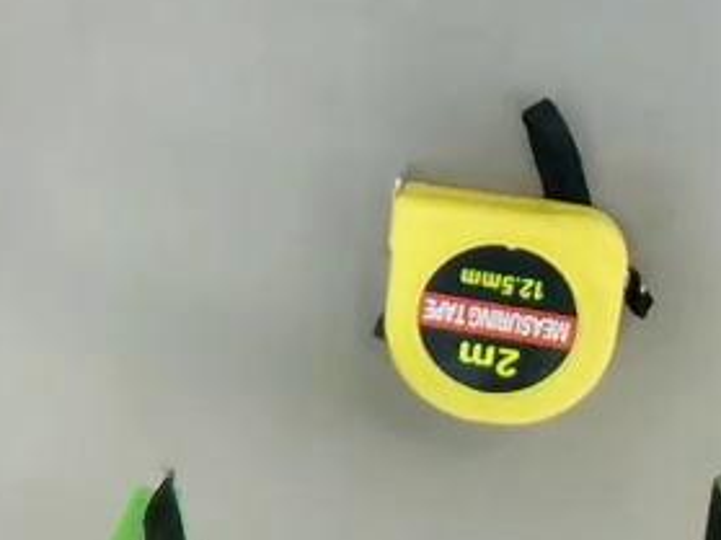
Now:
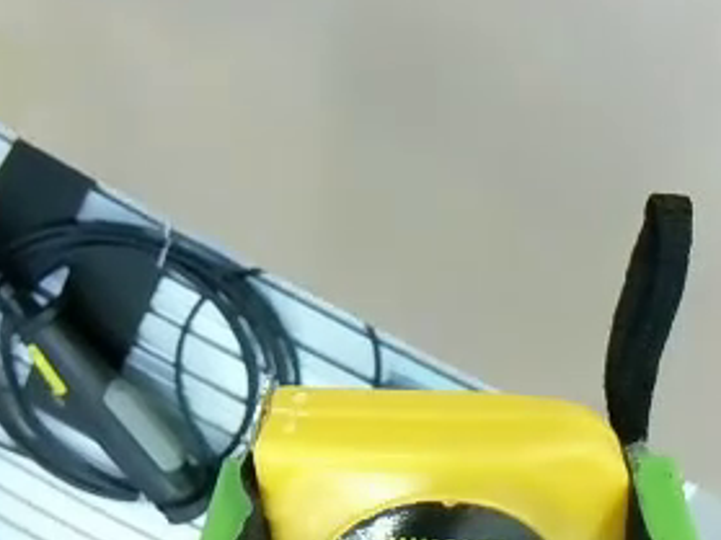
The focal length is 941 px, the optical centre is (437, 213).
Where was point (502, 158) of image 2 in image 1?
[378, 488]
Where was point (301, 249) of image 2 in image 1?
out of view
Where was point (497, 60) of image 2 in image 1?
[339, 348]
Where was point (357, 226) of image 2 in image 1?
out of view
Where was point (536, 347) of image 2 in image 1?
out of view
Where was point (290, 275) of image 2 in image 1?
out of view
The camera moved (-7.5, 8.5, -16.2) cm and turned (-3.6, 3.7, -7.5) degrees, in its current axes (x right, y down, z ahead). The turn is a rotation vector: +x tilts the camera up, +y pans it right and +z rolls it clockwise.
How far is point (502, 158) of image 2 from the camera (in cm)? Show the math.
Match in image 1: (378, 488)
Lens distortion: too large to triangulate
Estimated depth ~ 43.4 cm
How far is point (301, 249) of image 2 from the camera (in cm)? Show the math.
Match in image 1: out of view, so can't triangulate
Estimated depth ~ 44.9 cm
